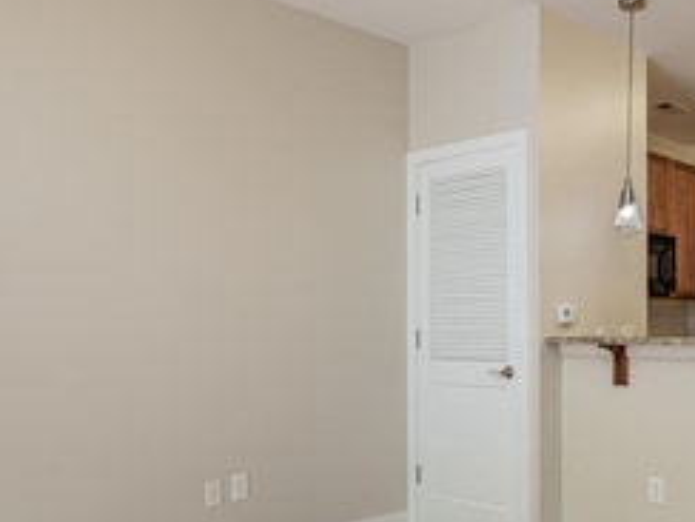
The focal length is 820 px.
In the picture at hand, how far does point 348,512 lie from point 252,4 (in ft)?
8.17

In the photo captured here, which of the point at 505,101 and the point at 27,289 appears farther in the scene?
the point at 505,101

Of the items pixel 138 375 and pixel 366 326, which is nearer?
pixel 138 375

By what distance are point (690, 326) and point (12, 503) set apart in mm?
5100

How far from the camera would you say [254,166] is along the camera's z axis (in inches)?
157

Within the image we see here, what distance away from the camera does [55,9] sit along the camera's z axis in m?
3.49

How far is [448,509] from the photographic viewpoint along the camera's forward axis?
419 cm

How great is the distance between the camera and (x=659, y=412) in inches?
135

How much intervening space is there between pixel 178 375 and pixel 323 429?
2.67ft

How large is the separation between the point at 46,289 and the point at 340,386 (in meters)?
1.46

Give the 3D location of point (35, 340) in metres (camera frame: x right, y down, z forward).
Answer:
(-1.13, 0.32, 3.33)

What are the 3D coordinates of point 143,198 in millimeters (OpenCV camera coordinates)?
(-805, -243, 3644)

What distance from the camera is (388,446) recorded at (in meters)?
4.36

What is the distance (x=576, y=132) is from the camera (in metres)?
4.09

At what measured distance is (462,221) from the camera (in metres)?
4.23

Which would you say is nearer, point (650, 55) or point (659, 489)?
point (659, 489)

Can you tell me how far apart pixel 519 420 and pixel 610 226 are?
3.92 feet

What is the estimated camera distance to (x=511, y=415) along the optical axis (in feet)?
12.8

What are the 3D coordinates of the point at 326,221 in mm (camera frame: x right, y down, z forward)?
(-75, -187, 4218)

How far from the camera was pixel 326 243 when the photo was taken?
166 inches

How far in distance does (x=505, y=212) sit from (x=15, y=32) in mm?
2148
